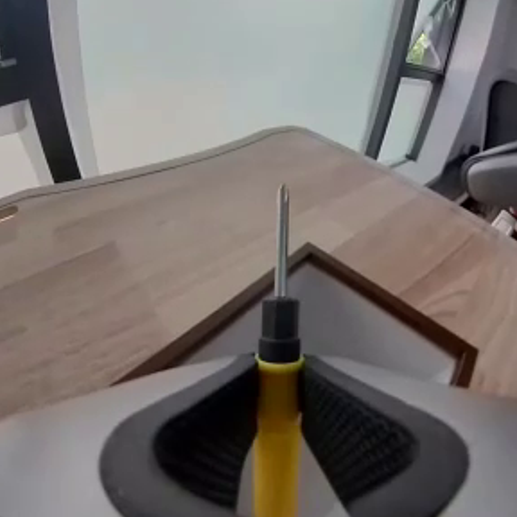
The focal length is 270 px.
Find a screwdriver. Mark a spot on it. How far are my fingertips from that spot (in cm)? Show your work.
Where the fingertips would meet: pixel (293, 348), depth ≈ 11.0 cm
Screwdriver: pixel (273, 394), depth ≈ 9.8 cm
Forward = object depth - fingertip depth = 9.8 - 11.0 = -1.2 cm
Right of the fingertips ≈ -0.8 cm
Down from the fingertips ≈ 1.5 cm
Distance = √(forward² + right² + down²) = √((-1.2)² + (-0.8)² + 1.5²) = 2.1 cm
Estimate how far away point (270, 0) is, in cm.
80.0
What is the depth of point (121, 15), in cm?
56.1
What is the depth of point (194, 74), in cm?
80.1
